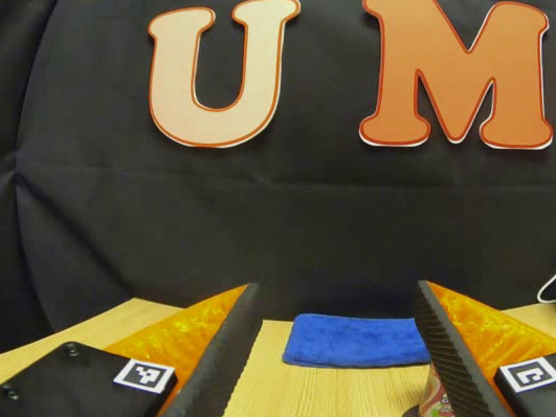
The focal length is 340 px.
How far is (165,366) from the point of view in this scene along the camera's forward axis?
8.8 cm

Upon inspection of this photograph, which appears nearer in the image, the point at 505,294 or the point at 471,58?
the point at 471,58

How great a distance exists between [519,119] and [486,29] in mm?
194

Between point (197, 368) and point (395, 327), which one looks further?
point (395, 327)

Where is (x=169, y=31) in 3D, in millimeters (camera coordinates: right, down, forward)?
(-242, -393, 576)

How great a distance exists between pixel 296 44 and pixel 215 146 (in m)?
0.26

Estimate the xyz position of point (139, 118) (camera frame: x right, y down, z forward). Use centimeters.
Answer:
(-29.0, -19.2, 62.5)

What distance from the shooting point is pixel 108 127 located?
62.9cm

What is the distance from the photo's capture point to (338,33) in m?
0.50

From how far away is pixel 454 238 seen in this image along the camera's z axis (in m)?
0.53

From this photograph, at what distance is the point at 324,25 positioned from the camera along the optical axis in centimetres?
50.0

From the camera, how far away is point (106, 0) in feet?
1.86

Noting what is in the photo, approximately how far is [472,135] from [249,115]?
0.39 m

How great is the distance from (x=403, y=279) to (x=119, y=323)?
1.866 ft

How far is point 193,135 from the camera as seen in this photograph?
60.8cm

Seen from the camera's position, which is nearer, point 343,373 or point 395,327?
point 343,373

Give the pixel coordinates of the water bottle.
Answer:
(436, 401)

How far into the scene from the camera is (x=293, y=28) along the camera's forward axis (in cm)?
51.7
